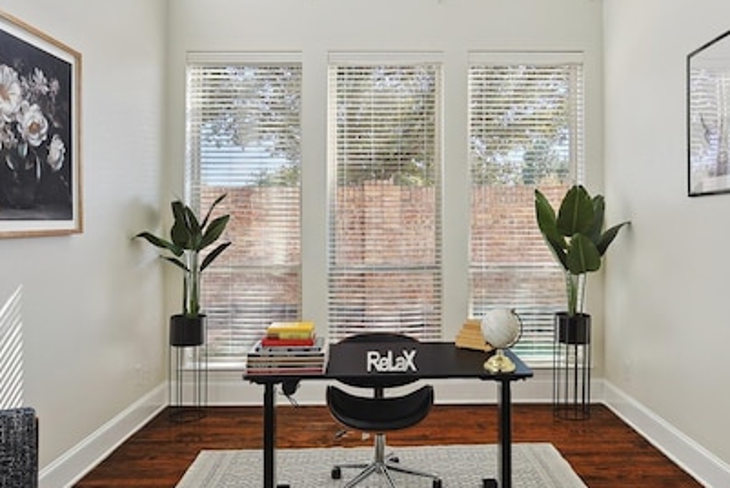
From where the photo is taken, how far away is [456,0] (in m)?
4.49

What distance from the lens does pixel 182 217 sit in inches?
165

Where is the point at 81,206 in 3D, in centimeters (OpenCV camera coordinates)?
(-156, -21, 332)

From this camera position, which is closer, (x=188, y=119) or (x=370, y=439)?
(x=370, y=439)

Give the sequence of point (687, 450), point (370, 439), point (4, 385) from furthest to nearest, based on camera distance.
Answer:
point (370, 439) → point (687, 450) → point (4, 385)

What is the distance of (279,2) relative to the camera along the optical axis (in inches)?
178

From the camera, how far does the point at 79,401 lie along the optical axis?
3360mm

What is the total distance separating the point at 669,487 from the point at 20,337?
3.27 metres

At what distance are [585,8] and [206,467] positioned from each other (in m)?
4.17

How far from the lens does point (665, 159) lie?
11.5 ft

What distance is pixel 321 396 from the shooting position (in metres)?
4.59

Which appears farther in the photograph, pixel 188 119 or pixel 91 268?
pixel 188 119

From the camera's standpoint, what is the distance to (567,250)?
13.2ft

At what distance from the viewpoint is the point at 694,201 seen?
3178 mm

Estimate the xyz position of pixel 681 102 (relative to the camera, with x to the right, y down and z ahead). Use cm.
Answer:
(182, -81, 330)

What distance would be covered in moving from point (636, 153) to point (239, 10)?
3115 mm

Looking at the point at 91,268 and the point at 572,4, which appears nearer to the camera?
the point at 91,268

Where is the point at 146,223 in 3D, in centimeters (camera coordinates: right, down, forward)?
(-155, -15, 429)

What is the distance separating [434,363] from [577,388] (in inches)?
91.2

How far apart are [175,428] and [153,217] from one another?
1498 millimetres

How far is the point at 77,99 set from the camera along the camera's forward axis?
3.27m

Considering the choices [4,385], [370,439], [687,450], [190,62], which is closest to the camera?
[4,385]

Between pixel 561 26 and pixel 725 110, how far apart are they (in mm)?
1940
